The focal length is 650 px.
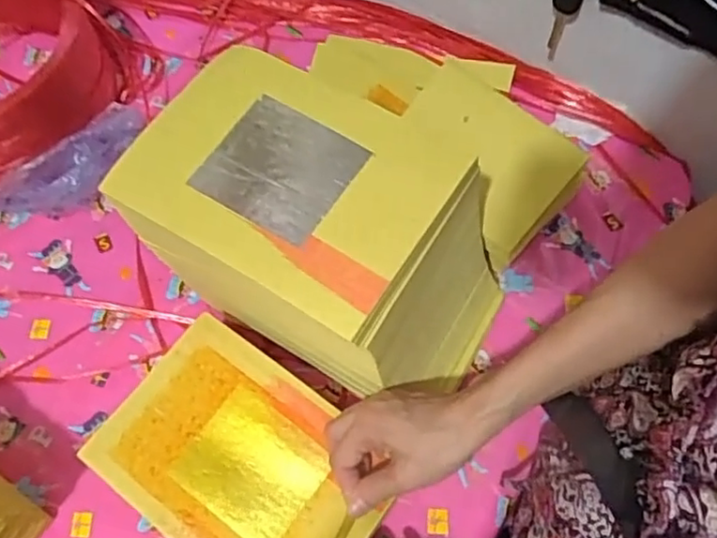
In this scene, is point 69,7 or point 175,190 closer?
point 175,190

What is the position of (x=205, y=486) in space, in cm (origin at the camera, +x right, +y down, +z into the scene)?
(-12.3, 17.4, 51.7)

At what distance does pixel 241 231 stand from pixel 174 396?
19.0cm

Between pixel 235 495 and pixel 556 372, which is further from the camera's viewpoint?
pixel 235 495

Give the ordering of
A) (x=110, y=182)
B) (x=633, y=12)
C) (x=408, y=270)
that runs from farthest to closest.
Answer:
(x=633, y=12), (x=110, y=182), (x=408, y=270)

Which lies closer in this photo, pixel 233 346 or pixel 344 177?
pixel 344 177

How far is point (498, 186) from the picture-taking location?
1.923 ft

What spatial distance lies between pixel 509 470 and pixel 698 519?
1.029 ft

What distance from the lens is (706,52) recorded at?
24.16 inches

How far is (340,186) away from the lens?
0.458m

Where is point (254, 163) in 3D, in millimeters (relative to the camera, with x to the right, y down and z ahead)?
(-75, -76, 469)

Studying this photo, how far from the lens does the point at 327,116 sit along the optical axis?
18.83 inches

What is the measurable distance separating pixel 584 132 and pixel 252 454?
48.9 cm

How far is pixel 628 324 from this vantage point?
416 mm

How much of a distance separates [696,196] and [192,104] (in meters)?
0.566

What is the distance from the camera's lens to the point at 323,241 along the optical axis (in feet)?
1.437

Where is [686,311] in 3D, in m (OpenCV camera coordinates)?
(0.202, 0.026, 0.404)

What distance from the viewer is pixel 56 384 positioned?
624 millimetres

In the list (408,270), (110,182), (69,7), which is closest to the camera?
(408,270)

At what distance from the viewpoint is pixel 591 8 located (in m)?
0.640

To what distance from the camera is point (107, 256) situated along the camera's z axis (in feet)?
2.244

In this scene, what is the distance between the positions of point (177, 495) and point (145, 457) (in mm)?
42

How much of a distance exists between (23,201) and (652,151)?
682mm
